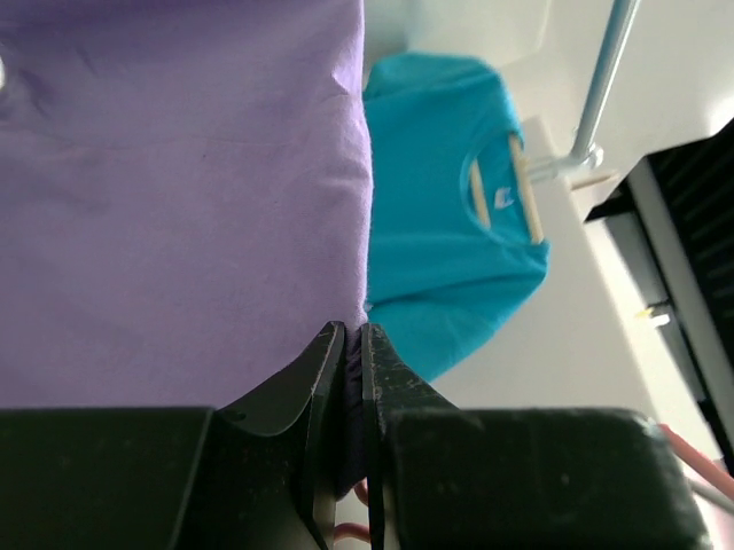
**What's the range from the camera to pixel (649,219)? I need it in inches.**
134.2 inches.

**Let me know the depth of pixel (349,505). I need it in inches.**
28.9 inches.

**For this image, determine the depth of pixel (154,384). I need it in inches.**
6.8 inches.

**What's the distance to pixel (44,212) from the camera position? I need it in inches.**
7.7 inches.

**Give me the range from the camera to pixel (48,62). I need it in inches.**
8.1 inches.

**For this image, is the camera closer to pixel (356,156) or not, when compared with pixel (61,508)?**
No.

